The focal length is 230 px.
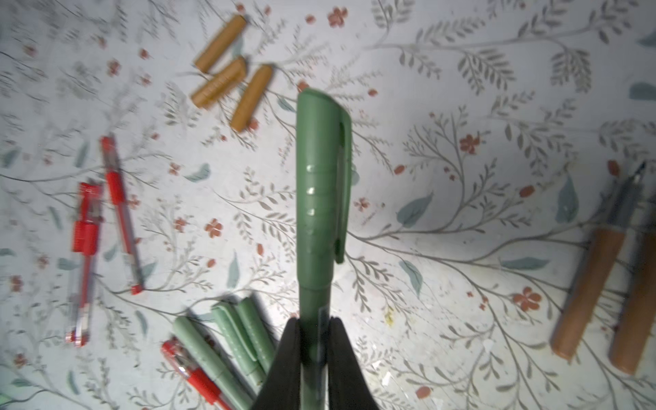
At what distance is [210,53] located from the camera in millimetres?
206

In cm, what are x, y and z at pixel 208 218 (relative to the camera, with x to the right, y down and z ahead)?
(-9.9, 1.4, 20.9)

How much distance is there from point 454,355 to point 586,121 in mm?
173

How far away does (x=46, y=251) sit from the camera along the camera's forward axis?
9.76 inches

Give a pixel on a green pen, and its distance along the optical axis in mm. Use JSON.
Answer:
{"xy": [315, 301], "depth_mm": 72}

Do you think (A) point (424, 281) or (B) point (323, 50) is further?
(B) point (323, 50)

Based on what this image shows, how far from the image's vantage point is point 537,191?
157 millimetres

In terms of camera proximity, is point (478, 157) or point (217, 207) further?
point (217, 207)

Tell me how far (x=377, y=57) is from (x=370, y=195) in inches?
4.07

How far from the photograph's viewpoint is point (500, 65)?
0.17 metres

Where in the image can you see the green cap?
(322, 159)

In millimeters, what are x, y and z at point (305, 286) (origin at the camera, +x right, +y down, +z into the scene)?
(-4, 24, 70)

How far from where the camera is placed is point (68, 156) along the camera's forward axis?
0.813 feet

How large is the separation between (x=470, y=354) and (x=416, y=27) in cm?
22.9

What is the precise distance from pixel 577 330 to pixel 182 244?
11.71 inches

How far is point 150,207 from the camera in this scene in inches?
8.77

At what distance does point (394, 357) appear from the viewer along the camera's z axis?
171mm

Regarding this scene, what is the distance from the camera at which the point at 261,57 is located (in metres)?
0.21
